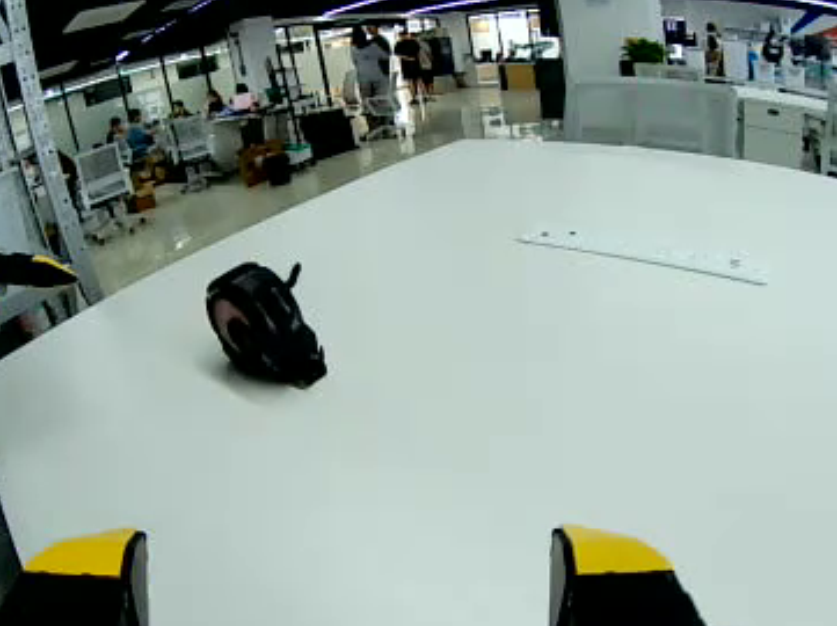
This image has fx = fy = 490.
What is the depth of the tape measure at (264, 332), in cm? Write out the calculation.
Real size ≈ 9.7 cm
Opposite edges: (245, 262), (279, 383)
Apparent size = √((279 - 245)² + (383 - 262)²) = 126 px
Distance from the camera = focal length × real size / apparent size = 490 × 9.7 / 126 = 37.7 cm
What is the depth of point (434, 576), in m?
0.207
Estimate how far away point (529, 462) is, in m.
0.259
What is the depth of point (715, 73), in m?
3.442
